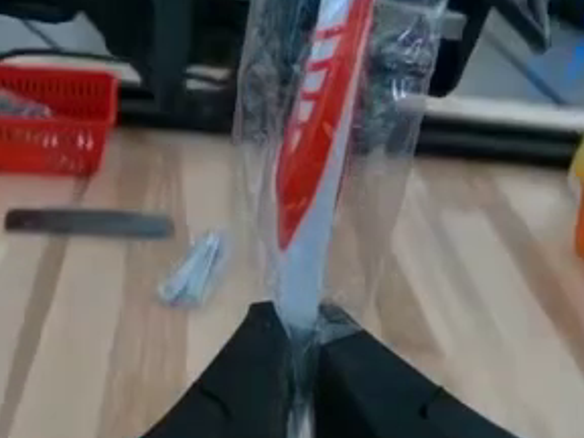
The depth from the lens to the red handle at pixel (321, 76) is 8.7 centimetres.
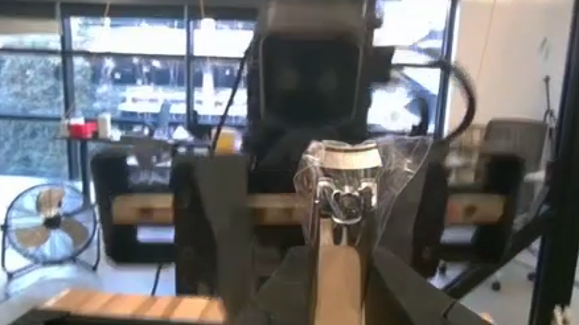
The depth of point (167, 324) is 64.6 centimetres.
